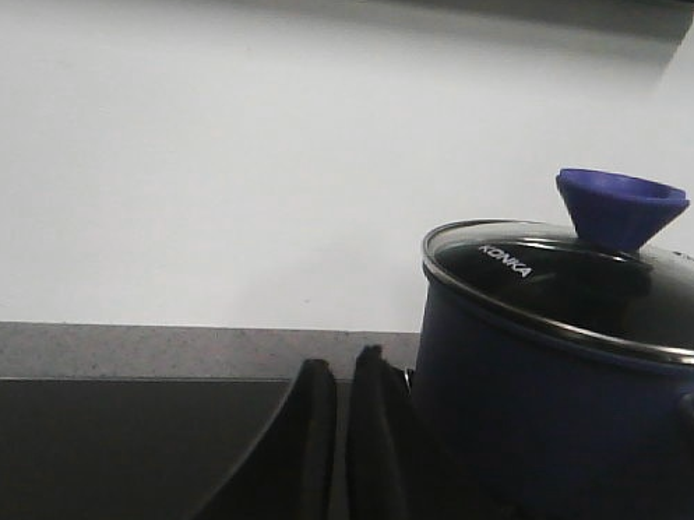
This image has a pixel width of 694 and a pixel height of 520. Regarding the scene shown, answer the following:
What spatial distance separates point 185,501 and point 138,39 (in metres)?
0.312

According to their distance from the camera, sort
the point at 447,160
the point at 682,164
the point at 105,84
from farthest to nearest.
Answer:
the point at 682,164, the point at 447,160, the point at 105,84

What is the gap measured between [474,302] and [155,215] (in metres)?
0.326

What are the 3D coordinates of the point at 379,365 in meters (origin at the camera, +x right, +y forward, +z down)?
(0.005, 0.117, 0.018)

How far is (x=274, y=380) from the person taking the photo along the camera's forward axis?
1.642 ft

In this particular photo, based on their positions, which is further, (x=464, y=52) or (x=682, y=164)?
(x=682, y=164)

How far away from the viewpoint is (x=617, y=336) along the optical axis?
247 millimetres

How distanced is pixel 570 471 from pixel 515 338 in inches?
2.11

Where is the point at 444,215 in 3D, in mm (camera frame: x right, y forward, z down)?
(84, 588, -38)

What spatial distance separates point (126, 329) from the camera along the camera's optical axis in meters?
0.554

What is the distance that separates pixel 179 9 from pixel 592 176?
318 millimetres

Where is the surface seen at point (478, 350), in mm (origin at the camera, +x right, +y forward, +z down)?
(54, 289, 37)

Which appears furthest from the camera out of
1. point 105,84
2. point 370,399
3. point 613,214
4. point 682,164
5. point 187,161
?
point 682,164

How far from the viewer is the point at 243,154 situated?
1.747ft

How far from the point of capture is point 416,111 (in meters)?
0.551

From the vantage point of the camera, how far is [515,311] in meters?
0.266

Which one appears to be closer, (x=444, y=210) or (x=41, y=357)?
(x=41, y=357)

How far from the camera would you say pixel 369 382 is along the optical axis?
0.350 ft

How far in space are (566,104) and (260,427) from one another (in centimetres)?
36.1

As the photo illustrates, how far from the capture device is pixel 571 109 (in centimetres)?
57.9

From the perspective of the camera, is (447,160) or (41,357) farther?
(447,160)

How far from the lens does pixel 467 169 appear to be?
1.893 feet

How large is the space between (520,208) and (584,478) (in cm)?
36.0
